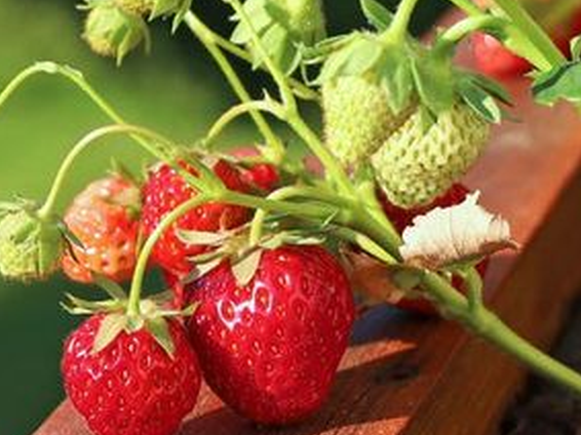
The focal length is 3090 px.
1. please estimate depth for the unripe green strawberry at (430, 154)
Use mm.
Around 514 mm
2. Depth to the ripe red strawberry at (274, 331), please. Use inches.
Around 20.6 in
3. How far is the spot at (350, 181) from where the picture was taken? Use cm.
Around 52.7 cm
